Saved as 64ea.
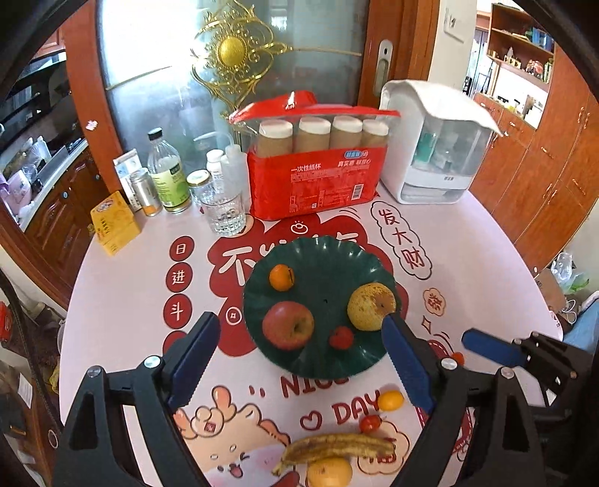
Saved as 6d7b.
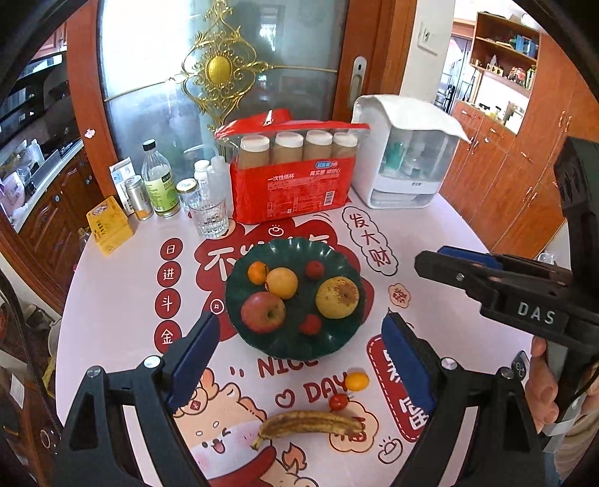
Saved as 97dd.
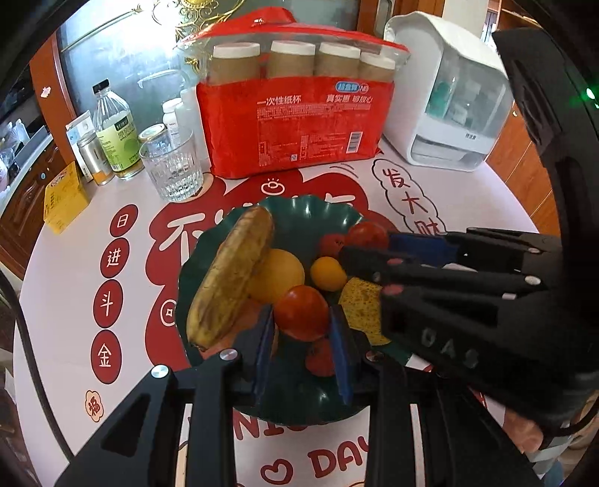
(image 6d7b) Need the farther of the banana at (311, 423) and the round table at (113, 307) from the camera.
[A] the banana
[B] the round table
B
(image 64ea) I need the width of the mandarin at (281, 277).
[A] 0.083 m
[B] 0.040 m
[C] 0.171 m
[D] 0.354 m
B
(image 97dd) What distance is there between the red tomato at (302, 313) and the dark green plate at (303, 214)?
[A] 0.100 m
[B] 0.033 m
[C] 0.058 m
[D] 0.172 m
D
